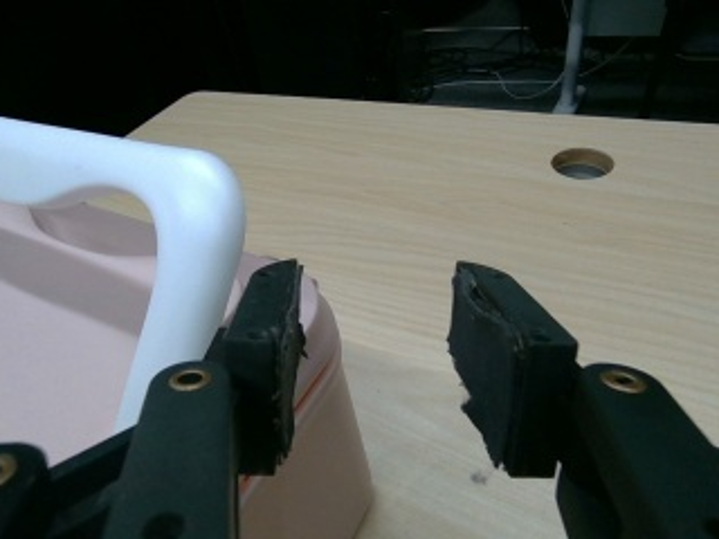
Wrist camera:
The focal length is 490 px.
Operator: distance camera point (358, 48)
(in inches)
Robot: 68.6 in.
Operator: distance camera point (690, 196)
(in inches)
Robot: 15.0 in.
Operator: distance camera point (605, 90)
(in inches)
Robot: 68.7 in.
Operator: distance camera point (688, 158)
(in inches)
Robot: 16.3 in.
